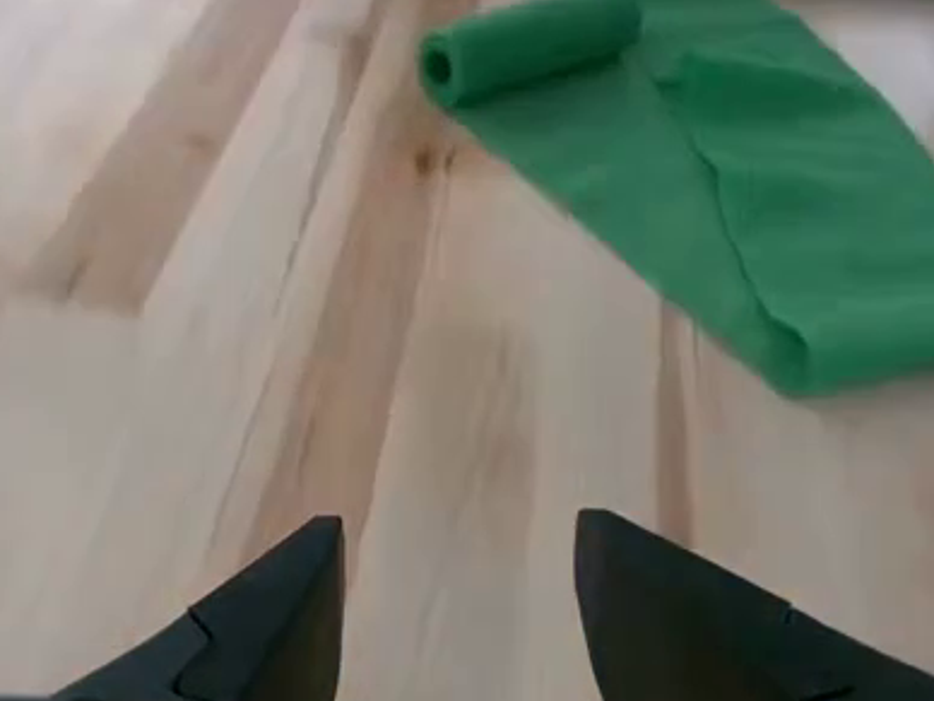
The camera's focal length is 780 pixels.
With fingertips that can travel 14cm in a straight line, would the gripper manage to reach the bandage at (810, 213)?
No

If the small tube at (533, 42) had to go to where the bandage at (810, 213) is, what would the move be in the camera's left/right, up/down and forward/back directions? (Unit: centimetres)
10 to the right; 8 down; 3 back

